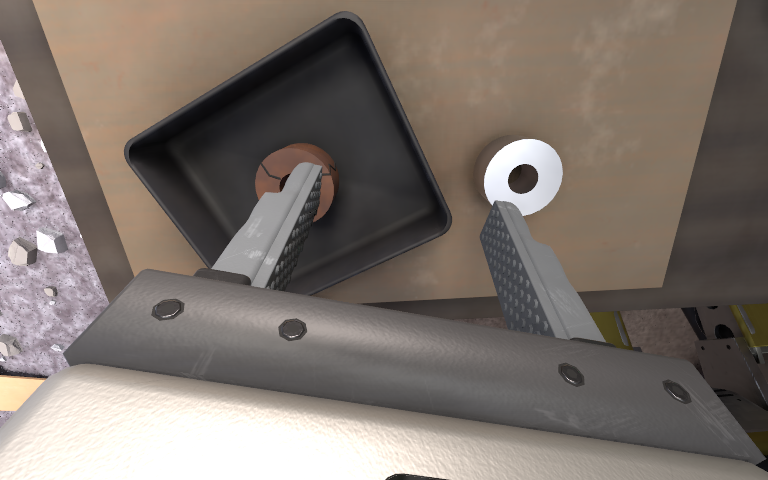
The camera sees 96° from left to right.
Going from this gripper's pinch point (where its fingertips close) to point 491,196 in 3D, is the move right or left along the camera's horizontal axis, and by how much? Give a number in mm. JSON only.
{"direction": "right", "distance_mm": 53}

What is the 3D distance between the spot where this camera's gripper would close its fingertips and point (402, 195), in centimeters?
7.3

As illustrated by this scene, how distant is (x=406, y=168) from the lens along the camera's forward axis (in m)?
0.217

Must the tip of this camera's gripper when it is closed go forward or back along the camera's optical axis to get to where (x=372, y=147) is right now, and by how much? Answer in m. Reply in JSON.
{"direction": "forward", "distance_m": 0.061}

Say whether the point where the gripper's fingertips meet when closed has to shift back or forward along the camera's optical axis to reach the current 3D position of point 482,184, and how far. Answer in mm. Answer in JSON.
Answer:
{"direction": "forward", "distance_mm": 50}

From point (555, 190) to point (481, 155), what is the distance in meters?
0.047

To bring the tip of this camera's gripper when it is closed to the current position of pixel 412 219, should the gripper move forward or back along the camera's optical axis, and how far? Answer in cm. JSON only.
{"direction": "forward", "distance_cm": 7.6}

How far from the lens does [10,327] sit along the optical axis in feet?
4.063

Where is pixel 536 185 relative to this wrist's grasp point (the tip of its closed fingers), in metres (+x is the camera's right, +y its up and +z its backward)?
(0.078, 0.015, -0.047)

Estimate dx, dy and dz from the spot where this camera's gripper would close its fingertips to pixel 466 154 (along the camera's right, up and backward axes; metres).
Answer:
(0.042, 0.037, -0.066)

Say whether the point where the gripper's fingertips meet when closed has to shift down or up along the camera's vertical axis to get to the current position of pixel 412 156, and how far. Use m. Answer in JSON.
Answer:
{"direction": "up", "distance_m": 0.035}

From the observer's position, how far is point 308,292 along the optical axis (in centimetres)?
20.9

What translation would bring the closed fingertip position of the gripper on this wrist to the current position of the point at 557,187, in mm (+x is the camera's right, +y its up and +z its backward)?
(90, 14, -47)

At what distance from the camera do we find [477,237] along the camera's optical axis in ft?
0.781

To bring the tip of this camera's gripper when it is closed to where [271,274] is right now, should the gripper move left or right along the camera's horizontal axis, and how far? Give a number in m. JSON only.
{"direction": "left", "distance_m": 0.038}

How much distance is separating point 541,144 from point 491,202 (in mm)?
40

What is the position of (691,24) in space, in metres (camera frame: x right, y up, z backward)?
(0.169, 0.118, -0.191)

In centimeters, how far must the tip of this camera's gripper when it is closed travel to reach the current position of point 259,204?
6.4

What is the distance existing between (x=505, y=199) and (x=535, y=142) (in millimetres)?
34

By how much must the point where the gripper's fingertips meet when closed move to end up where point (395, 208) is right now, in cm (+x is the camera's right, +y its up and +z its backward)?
(-0.2, 0.4, -7.5)
